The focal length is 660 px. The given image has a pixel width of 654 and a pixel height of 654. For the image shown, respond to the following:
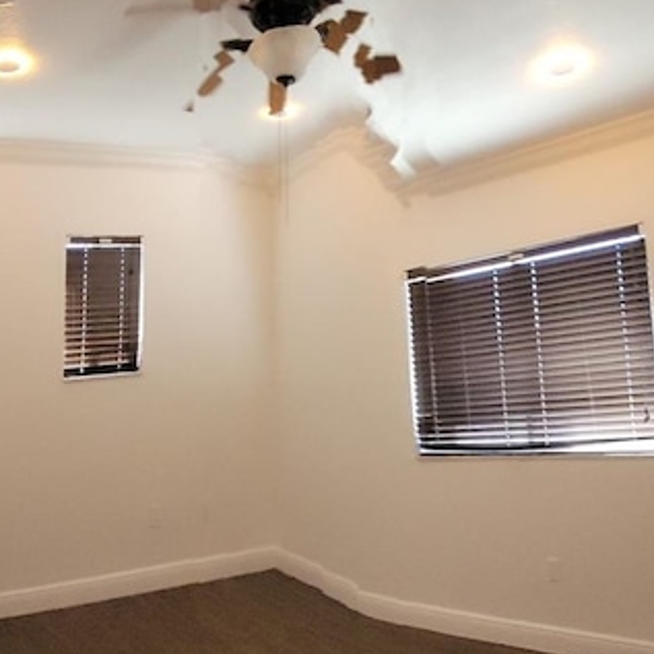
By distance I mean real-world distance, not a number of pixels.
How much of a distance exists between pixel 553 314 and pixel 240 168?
2683 mm

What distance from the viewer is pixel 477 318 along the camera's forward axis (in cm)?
404

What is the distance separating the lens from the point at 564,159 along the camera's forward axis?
3.75 metres

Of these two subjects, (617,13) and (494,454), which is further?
(494,454)

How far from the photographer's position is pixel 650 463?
339cm

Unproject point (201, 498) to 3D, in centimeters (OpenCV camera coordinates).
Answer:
(-93, 125, 488)

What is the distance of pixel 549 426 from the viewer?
3.75 meters

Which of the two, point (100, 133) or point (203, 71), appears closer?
point (203, 71)

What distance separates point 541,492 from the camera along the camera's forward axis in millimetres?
3696

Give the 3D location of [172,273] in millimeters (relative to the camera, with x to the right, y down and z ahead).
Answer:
(-1158, -404, 4917)

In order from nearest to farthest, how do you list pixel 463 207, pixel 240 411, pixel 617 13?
pixel 617 13
pixel 463 207
pixel 240 411

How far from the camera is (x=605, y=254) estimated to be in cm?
361

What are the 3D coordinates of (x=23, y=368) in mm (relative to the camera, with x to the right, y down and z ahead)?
(-2005, 268, 4340)

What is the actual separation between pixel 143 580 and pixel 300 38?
3677 millimetres

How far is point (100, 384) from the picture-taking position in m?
4.58

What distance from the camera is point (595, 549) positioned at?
351cm

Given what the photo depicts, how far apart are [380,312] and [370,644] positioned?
1947mm

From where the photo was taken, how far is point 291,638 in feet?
12.2

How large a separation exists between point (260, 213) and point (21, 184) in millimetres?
1759

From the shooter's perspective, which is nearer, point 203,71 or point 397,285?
point 203,71

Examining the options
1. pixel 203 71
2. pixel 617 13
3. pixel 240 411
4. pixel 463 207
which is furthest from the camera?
pixel 240 411

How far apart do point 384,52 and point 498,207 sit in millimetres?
1278

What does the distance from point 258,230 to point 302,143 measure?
0.86m
